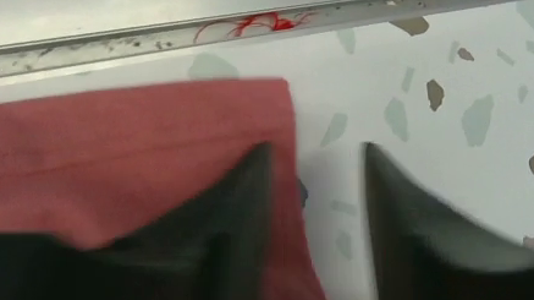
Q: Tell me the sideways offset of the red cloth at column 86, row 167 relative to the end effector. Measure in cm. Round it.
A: 6 cm to the left.
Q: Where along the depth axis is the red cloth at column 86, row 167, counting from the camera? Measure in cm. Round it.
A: 13 cm.
